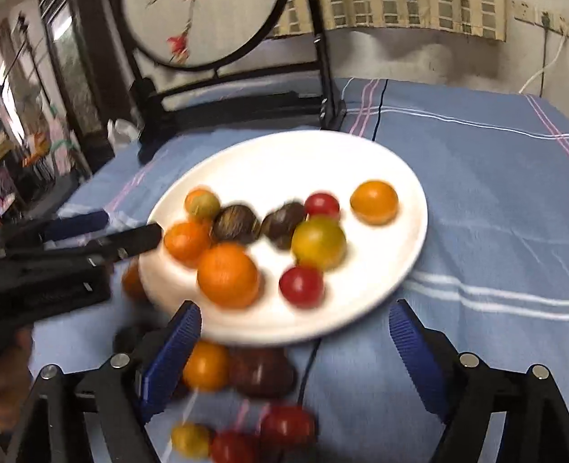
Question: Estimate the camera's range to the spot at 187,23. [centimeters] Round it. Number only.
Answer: 32

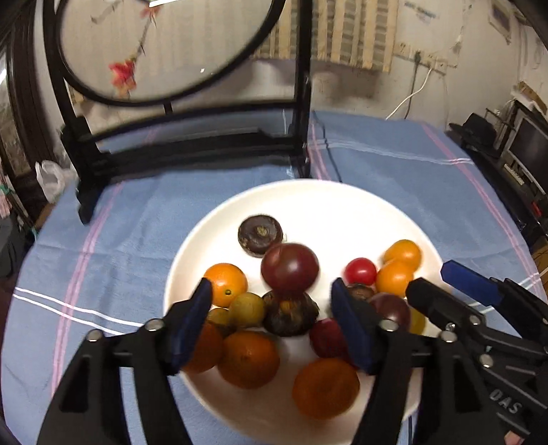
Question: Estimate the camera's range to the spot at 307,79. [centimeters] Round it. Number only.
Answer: 21

